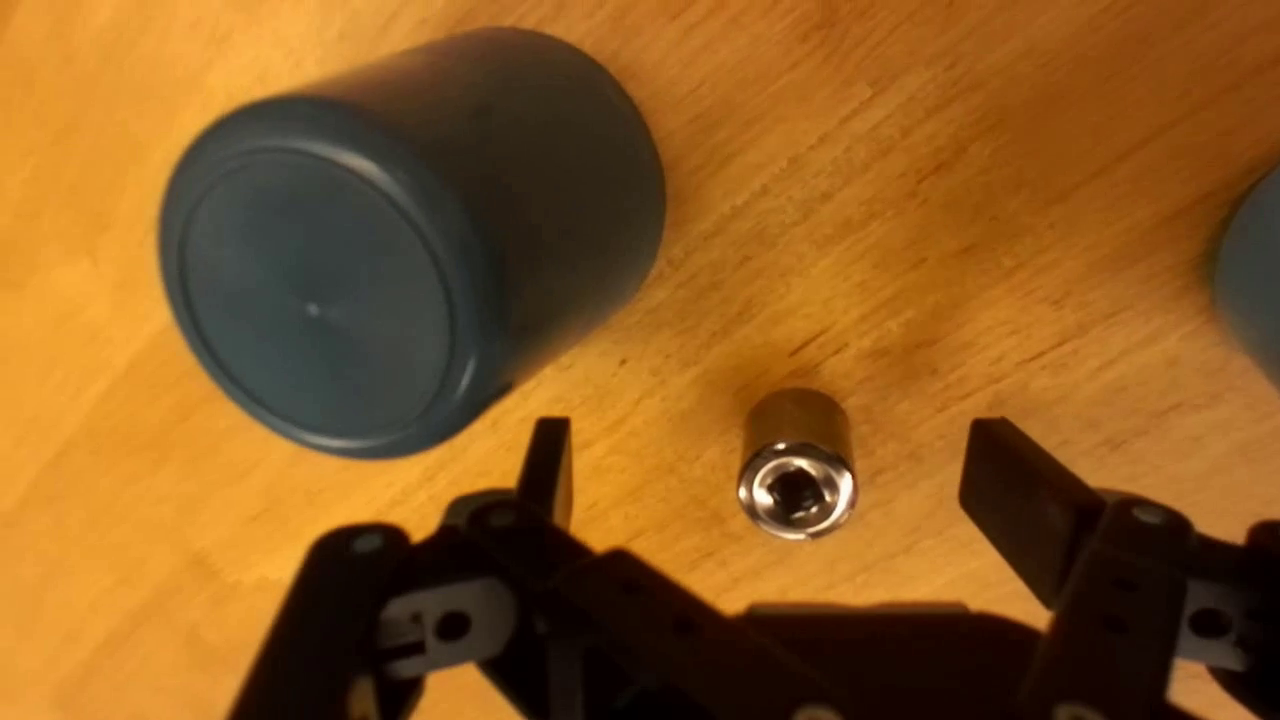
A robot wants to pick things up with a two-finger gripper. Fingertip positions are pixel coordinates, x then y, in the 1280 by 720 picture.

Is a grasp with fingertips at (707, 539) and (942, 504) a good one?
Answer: No

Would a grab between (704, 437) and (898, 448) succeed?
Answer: Yes

